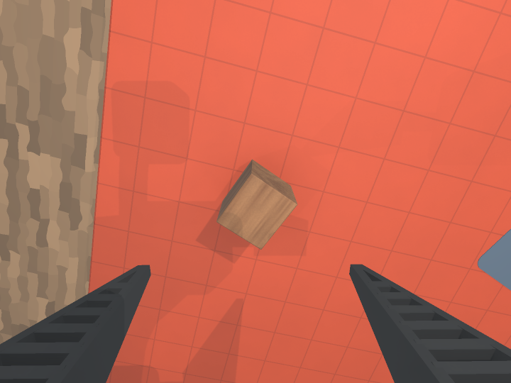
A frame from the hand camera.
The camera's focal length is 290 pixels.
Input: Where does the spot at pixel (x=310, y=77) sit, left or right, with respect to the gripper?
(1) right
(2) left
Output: (1)
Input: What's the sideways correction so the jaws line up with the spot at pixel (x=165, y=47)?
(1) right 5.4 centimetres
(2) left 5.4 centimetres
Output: (2)
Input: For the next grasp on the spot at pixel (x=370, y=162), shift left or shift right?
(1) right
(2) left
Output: (1)
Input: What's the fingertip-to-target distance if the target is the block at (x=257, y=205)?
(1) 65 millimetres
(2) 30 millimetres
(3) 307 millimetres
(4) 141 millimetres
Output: (1)
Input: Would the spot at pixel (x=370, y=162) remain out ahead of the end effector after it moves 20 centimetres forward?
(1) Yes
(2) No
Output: (2)
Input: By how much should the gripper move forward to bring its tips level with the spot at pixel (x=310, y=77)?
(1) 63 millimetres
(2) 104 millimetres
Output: (2)
